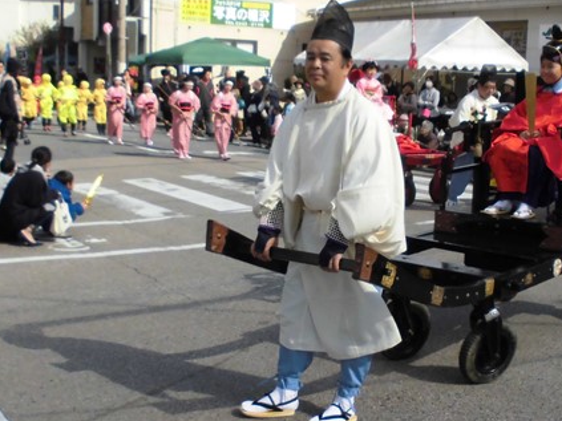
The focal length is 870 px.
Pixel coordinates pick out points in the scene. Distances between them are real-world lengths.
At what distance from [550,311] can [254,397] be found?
10.3 ft

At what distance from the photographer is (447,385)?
5305 millimetres

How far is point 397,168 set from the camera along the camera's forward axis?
438 centimetres

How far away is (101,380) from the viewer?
17.6 feet

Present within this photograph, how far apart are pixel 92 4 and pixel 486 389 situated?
134ft

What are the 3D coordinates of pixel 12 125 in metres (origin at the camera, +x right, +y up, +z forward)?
(-4.74, 1.50, 15.60)

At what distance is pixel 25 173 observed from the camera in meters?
9.47

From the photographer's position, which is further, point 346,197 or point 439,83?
point 439,83

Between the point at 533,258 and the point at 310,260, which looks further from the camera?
the point at 533,258

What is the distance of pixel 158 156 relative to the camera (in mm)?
18820

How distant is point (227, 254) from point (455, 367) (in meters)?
1.85

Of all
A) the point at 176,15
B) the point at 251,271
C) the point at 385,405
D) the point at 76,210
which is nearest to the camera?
the point at 385,405

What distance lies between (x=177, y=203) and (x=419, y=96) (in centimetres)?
1104

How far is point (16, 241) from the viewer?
949 cm

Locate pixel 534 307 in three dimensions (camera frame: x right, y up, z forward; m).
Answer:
(2.12, -0.81, 7.25)

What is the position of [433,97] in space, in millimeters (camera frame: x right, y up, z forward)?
(3731, 2754, 21318)

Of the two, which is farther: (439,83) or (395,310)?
(439,83)

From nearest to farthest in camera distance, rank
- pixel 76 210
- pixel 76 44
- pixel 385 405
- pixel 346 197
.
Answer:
pixel 346 197
pixel 385 405
pixel 76 210
pixel 76 44

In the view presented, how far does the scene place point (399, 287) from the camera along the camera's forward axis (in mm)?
4485

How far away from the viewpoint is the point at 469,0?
84.8ft

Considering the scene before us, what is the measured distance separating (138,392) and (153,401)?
0.18m

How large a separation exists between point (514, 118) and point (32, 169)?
5329 mm

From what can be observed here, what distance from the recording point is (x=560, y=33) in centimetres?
644
